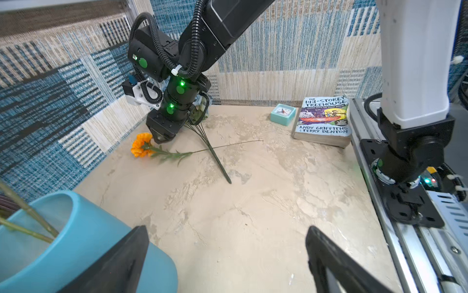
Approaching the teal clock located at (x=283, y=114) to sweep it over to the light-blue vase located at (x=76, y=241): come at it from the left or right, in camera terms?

Right

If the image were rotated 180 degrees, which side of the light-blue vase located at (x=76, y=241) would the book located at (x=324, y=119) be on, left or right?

Left

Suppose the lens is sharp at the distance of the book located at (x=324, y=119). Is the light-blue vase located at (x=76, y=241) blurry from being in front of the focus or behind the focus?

In front of the focus

